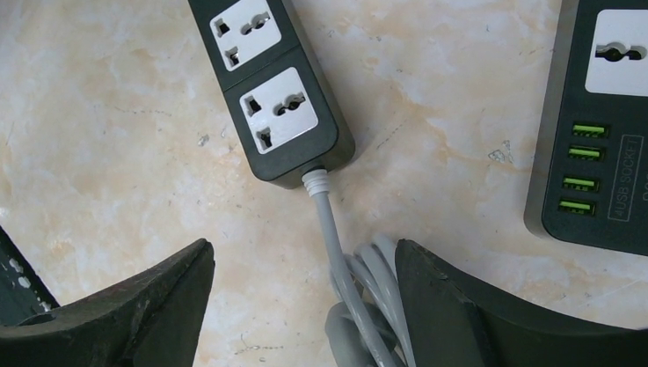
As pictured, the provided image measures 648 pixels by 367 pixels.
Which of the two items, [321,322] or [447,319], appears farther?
[321,322]

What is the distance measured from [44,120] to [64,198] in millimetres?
64

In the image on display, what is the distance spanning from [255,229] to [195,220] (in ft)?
0.140

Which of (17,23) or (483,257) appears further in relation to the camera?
(17,23)

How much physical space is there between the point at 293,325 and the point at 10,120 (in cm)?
27.6

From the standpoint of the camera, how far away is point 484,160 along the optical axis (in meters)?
0.193

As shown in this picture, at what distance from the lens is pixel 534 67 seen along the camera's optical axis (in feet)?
0.621

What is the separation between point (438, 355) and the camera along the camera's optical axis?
10.1 cm

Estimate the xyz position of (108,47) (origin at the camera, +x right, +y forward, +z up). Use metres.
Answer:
(-0.154, 0.270, 0.098)

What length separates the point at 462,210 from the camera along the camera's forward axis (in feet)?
0.637

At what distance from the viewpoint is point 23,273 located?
0.914ft

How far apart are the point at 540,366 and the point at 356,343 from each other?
0.119 metres

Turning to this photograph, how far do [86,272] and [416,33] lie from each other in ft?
0.875

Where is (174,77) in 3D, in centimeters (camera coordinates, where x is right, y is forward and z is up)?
(-9.9, 25.1, 7.0)

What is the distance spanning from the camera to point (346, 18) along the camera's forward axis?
0.719ft

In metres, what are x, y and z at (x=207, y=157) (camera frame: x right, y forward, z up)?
(-0.073, 0.240, 0.017)

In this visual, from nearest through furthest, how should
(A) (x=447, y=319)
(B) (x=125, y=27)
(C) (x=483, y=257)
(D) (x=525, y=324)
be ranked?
(D) (x=525, y=324) < (A) (x=447, y=319) < (C) (x=483, y=257) < (B) (x=125, y=27)

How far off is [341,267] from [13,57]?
31.6cm

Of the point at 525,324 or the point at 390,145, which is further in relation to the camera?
the point at 390,145

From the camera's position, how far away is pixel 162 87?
0.832ft

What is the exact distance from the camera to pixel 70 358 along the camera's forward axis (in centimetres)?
5.9

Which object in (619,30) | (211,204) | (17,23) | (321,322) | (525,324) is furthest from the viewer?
(17,23)

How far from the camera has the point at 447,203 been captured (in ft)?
0.644
